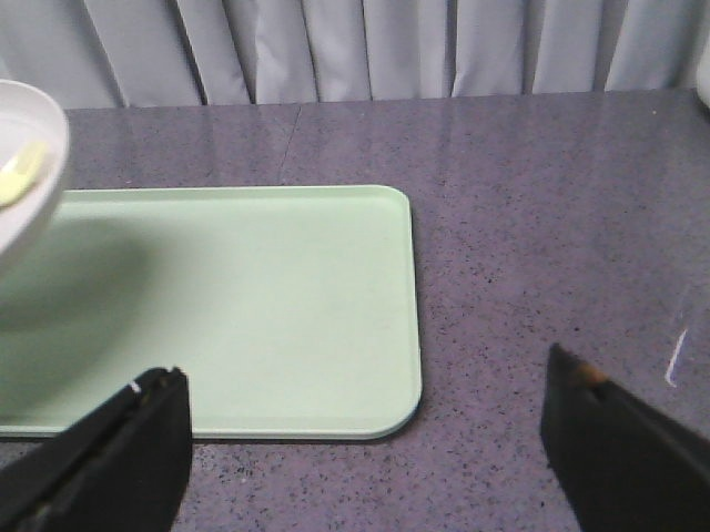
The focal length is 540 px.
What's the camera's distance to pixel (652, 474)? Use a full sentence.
Looking through the camera, pixel (652, 474) is about 0.077 m away.
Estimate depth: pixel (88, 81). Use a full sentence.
In camera coordinates, pixel (88, 81) has a depth of 0.707 m.
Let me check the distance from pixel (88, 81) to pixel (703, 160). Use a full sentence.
The distance from pixel (88, 81) to pixel (703, 160) is 0.714 m.
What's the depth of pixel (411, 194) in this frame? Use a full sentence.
Pixel (411, 194) has a depth from the camera of 0.513 m.
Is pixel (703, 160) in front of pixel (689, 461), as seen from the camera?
no
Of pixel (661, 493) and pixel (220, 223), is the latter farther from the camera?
yes
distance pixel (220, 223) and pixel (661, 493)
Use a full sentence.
The actual distance between pixel (220, 223) and pixel (661, 493) is close to 0.435 m.
